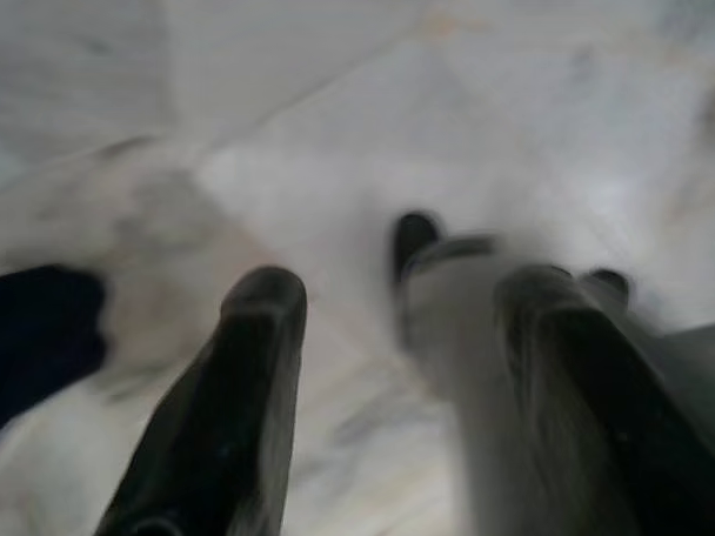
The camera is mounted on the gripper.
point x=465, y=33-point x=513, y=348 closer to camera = point x=513, y=348
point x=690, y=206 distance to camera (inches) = 23.2
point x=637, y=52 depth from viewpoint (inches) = 22.4
